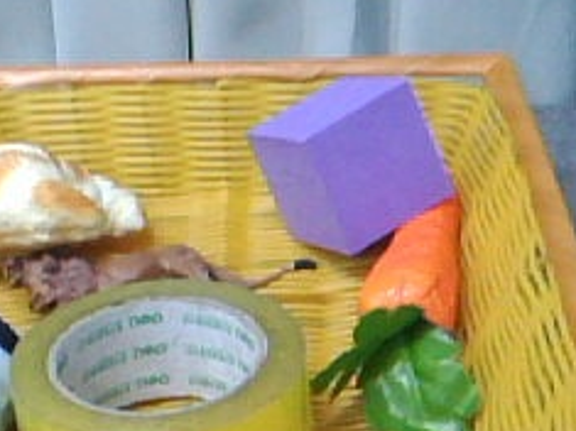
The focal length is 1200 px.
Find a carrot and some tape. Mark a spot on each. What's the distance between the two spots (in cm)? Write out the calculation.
Carrot: pixel (413, 273), depth ≈ 49.8 cm
Tape: pixel (140, 371), depth ≈ 49.4 cm
Difference across the image ≈ 11.9 cm
Depth difference = 49.8 − 49.4 = 0.4 cm
Distance = √(difference across the image² + depth difference²) = √(11.9² + 0.4²) = 11.9 cm
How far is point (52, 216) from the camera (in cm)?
52.8
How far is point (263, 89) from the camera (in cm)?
62.6
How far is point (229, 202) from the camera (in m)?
0.64
